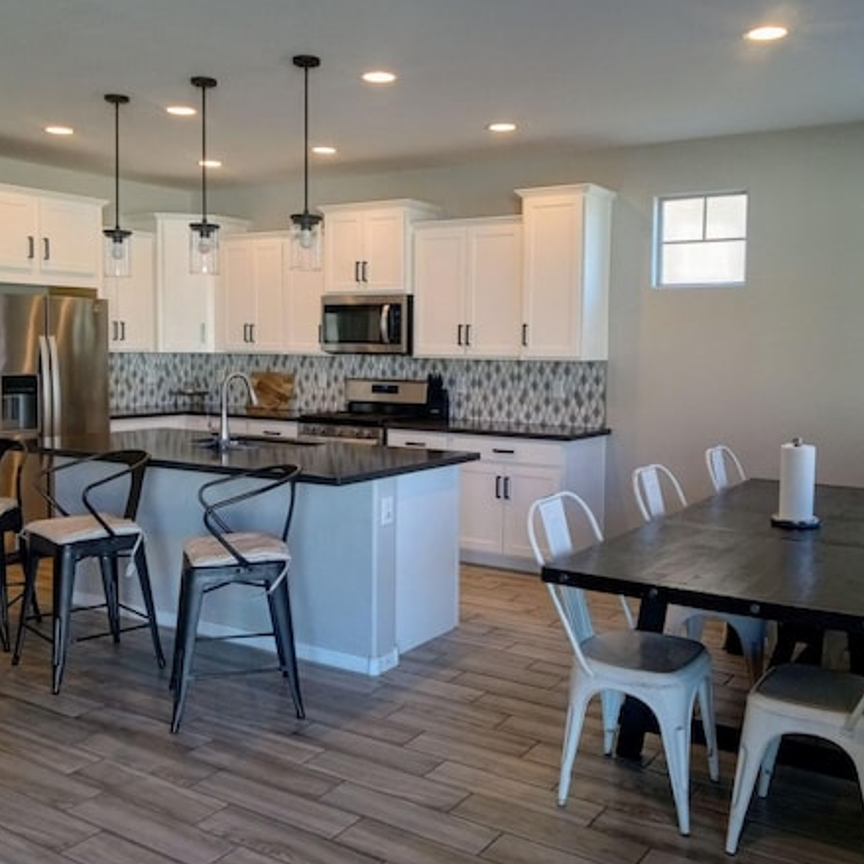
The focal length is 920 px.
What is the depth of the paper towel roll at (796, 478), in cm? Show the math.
Edge pixels: (796, 438), (797, 527)
True size ~ 32.9 cm
Size in pixels = sqrt((797 - 796)**2 + (527 - 438)**2) = 89 px
Distance = focal length * true size / size in pixels = 920 * 32.9 / 89 = 340.1 cm
